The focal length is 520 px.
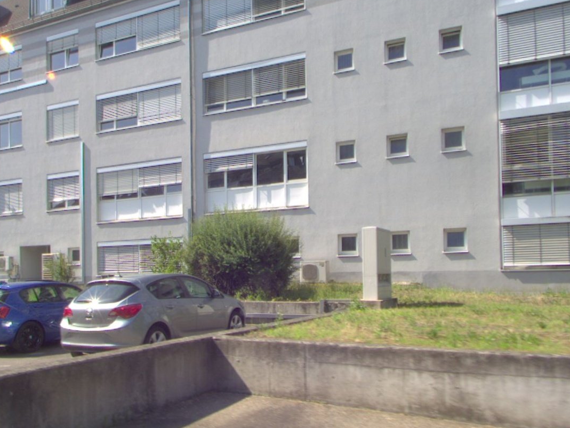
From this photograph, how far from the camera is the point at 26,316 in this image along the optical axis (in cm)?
992

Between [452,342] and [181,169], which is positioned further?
[181,169]

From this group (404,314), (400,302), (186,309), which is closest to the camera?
(186,309)

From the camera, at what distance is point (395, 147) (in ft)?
60.0

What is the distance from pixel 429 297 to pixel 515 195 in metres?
5.66

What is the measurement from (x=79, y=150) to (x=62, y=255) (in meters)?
4.53

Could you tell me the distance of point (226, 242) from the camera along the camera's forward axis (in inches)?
562

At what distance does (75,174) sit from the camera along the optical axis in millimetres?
22545

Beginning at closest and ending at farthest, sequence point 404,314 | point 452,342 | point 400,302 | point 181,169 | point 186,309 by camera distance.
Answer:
point 452,342 → point 186,309 → point 404,314 → point 400,302 → point 181,169

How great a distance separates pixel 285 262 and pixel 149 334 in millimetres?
6674

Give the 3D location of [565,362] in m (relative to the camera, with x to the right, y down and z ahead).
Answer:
(2.43, 1.26, 4.79)

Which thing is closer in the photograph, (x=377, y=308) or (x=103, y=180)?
(x=377, y=308)

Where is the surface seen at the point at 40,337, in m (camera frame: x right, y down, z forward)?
(-4.97, 2.38, 10.03)

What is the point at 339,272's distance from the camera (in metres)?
18.2

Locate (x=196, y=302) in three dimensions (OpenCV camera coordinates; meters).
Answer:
(-1.64, 1.56, 9.42)

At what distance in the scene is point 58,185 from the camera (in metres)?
22.9

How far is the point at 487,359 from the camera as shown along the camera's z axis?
5065 millimetres

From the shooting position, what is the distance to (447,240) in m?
17.3

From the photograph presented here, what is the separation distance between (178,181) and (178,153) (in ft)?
3.53

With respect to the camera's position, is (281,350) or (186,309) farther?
(186,309)

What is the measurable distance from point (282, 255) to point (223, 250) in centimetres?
171

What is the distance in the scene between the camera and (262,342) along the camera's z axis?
6.07 meters

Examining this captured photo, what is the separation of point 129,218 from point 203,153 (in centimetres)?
427
